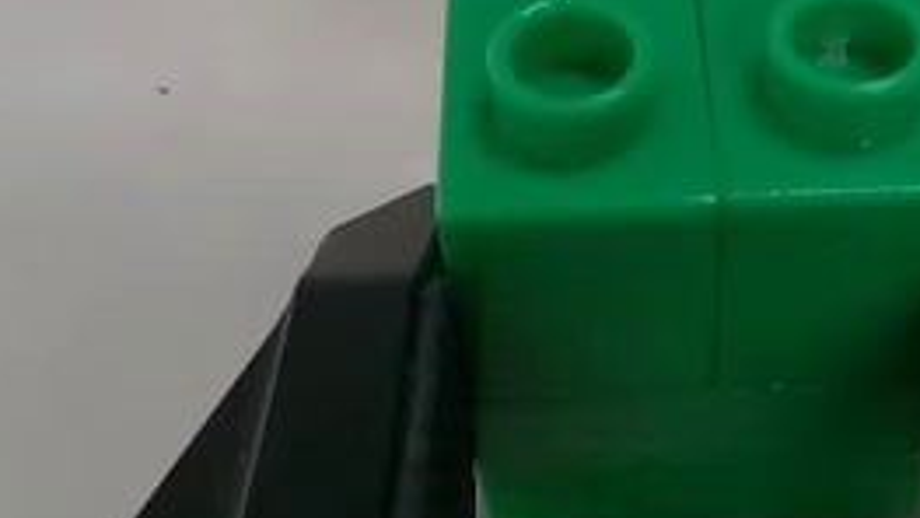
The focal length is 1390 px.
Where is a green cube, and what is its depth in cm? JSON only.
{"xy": [575, 141], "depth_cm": 7.8}
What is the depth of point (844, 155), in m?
0.079
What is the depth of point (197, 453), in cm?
7.2
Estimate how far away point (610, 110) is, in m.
0.078
